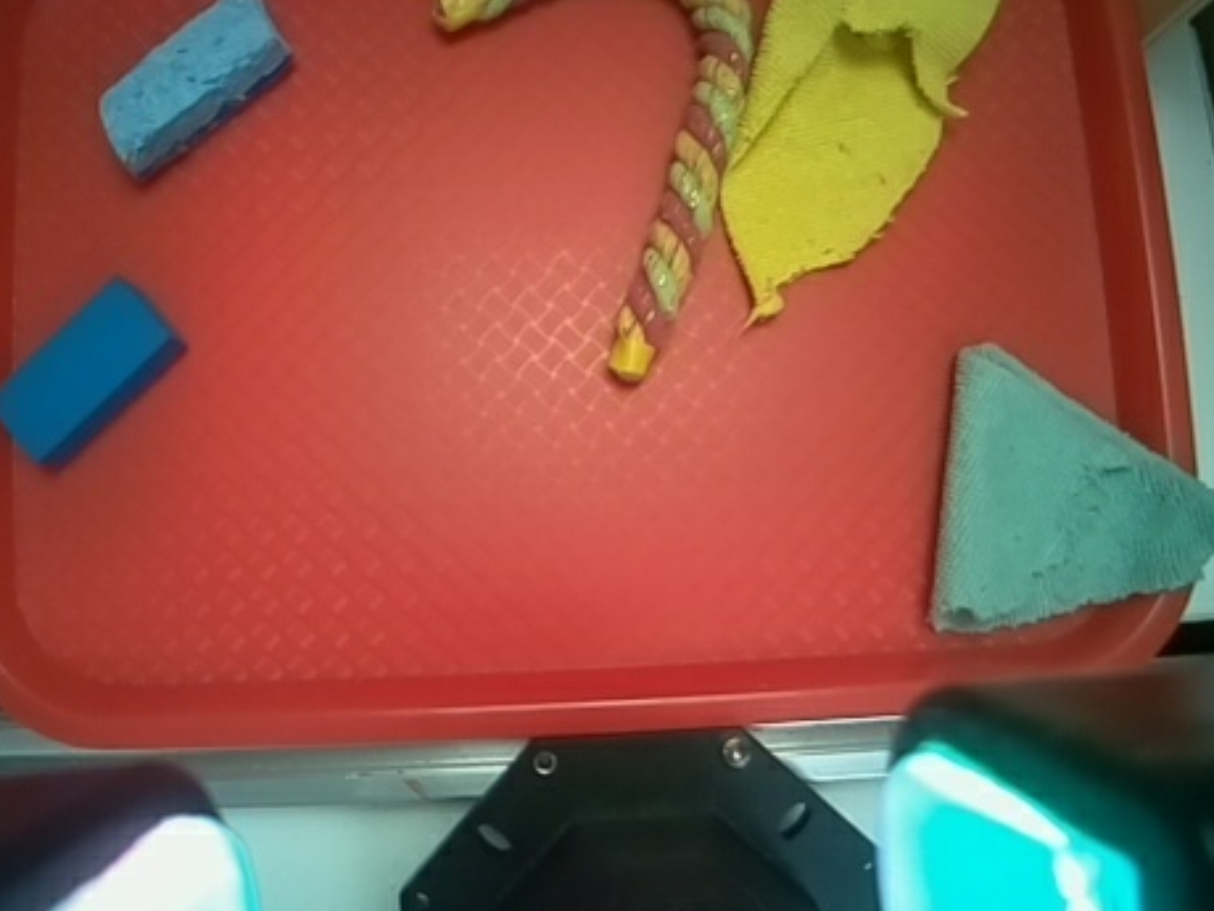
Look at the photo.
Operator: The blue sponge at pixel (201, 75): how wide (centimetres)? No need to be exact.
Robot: about 3cm
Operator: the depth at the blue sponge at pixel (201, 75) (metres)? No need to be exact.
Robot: about 0.27m
